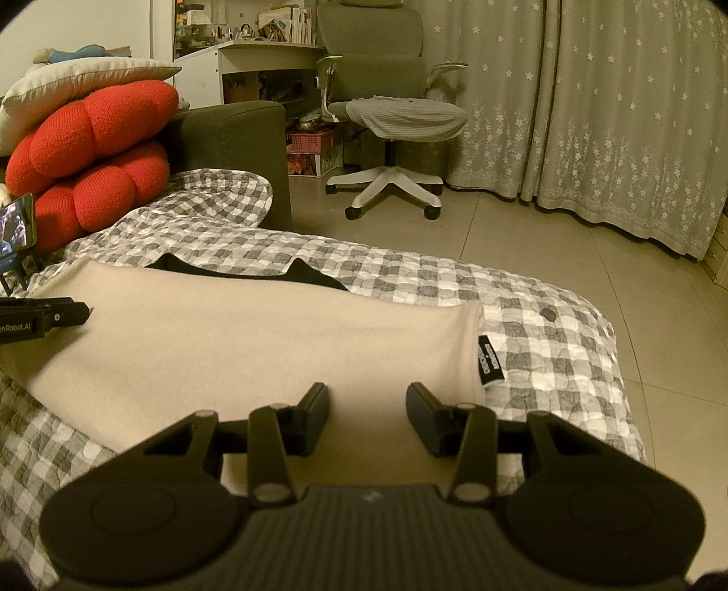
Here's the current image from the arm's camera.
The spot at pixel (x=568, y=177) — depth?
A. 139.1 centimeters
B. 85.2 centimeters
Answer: A. 139.1 centimeters
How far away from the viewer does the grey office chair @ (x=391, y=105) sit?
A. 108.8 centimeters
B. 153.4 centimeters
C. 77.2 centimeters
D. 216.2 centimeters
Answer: A. 108.8 centimeters
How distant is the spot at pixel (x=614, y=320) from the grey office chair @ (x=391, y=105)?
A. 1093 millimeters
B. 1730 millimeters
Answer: A. 1093 millimeters
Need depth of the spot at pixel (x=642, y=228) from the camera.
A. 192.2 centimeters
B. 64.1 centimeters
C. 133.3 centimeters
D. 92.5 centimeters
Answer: C. 133.3 centimeters
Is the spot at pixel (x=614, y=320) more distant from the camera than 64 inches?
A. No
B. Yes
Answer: A. No
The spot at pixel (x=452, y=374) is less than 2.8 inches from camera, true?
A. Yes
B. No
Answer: B. No
